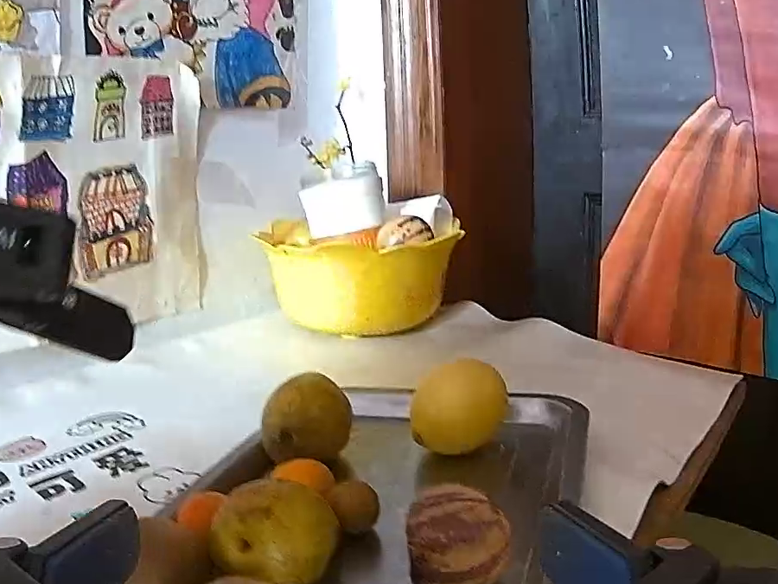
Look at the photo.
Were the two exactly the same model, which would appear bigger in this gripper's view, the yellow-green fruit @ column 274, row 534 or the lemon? the yellow-green fruit
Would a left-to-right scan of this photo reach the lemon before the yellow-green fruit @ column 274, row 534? no
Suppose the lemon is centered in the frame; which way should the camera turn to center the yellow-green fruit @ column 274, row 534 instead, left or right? left
